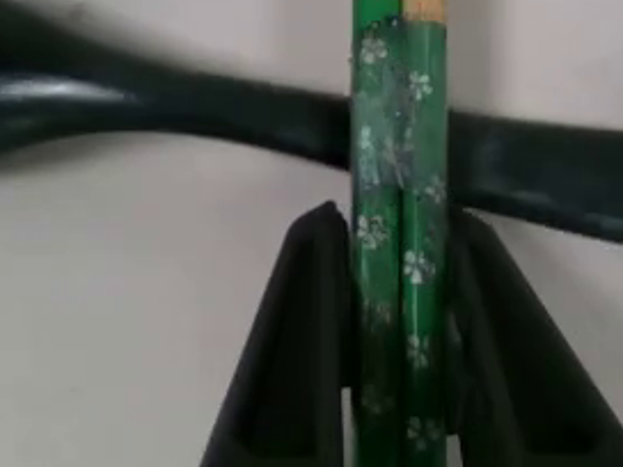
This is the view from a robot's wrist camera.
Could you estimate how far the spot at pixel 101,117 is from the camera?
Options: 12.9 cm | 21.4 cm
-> 12.9 cm
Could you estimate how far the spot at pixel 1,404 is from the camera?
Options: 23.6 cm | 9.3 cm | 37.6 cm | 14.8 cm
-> 14.8 cm
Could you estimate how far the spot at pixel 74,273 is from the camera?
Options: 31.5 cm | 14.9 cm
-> 14.9 cm
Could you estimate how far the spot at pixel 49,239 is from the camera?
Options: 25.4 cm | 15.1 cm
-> 15.1 cm
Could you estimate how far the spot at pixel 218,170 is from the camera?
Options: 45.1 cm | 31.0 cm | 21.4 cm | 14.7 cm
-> 14.7 cm
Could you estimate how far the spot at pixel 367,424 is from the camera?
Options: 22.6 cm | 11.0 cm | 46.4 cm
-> 11.0 cm
